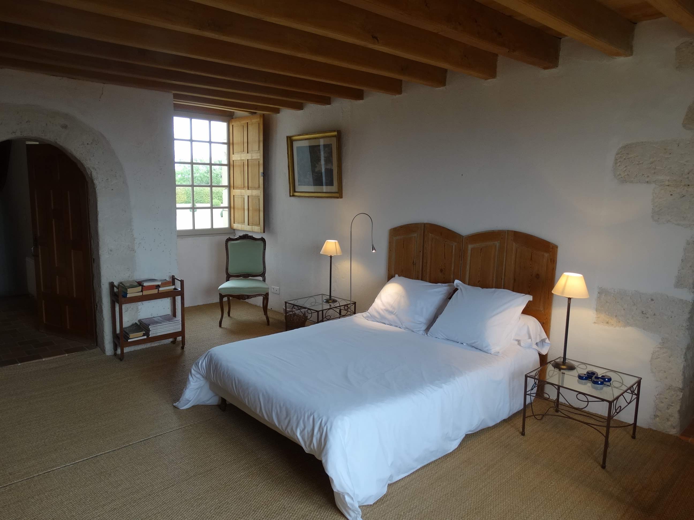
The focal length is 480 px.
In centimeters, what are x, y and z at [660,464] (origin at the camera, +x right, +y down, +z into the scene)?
(186, 121, 283)

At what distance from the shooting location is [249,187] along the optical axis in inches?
242

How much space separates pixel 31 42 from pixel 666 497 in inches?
182

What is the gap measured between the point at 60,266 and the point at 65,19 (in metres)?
2.88

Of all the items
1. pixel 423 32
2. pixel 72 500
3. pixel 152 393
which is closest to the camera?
pixel 72 500

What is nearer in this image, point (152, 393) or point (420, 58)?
point (420, 58)

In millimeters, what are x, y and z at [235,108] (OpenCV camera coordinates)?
(-1288, -1749, 5523)

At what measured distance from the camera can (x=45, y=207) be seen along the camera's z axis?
4.85m

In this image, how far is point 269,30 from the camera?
9.61ft

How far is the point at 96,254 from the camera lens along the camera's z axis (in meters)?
4.44

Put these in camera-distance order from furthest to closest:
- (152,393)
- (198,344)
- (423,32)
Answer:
1. (198,344)
2. (152,393)
3. (423,32)

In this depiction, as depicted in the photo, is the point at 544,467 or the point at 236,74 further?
the point at 236,74

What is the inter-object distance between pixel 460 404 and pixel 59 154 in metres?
4.30

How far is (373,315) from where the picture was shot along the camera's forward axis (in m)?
4.20

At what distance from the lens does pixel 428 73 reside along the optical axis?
3.89 metres

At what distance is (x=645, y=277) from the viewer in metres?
3.13

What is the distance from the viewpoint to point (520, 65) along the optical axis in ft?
11.8

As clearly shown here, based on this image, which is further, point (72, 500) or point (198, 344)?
point (198, 344)

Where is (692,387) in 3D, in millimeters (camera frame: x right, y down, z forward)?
(2352, 873, 3258)

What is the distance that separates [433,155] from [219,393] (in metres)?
2.64

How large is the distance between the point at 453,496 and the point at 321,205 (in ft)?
11.6

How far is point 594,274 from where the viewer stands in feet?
10.9

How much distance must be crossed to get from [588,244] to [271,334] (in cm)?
264
